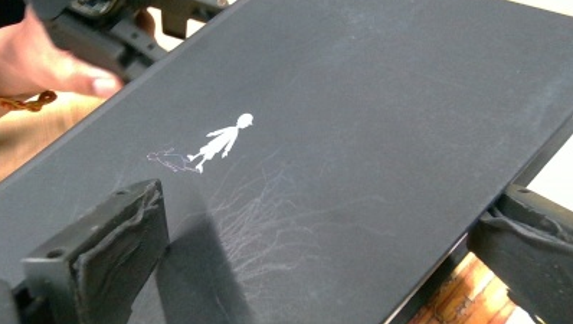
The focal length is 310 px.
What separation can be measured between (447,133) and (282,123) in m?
0.049

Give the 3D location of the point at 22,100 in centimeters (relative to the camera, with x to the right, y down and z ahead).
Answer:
(-20.7, -4.8, 24.6)

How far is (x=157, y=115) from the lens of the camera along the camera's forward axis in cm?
12.1

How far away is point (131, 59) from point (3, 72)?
0.122 meters

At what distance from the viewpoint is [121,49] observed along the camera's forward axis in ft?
0.547

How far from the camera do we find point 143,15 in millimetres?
196

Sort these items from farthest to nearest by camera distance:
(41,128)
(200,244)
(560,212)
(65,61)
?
(41,128) > (65,61) > (200,244) > (560,212)

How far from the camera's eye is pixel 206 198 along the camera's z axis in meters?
0.095

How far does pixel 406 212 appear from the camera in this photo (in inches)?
3.15

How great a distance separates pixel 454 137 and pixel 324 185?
0.127ft

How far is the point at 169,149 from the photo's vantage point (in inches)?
4.25

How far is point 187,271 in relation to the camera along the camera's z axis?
0.085 meters

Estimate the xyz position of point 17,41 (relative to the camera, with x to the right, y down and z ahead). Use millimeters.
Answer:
(-171, -77, 202)

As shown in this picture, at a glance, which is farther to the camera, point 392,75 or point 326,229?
point 392,75

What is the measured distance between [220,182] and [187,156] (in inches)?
0.66

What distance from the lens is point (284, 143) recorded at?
3.88 inches

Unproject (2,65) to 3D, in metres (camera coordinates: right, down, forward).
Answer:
(-0.195, -0.066, 0.216)

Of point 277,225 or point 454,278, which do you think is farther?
point 454,278

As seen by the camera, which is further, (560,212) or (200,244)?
(200,244)

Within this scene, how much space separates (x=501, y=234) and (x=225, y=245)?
0.069 meters

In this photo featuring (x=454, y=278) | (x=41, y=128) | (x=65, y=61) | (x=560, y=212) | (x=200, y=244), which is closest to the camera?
(x=560, y=212)

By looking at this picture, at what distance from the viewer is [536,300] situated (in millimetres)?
66

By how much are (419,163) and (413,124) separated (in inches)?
0.52
